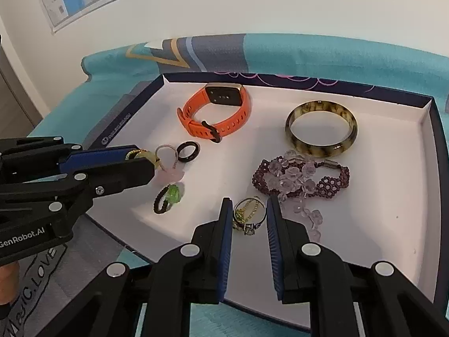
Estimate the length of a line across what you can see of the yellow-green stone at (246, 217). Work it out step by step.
Physical size ≈ 2.6 cm
Opposite edges: (237, 230), (260, 200)
Size in pixels = √((260 - 237)² + (230 - 200)²) = 38 px
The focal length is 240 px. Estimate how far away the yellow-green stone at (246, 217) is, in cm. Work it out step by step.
Distance = focal length × physical size / size in pixels = 240 × 2.6 / 38 = 16.4 cm
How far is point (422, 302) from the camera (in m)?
0.046
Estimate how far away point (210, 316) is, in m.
0.117
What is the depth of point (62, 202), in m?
0.089
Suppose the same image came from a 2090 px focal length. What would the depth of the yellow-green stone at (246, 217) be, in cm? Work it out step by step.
Distance = focal length × physical size / size in pixels = 2090 × 2.6 / 38 = 143.0 cm
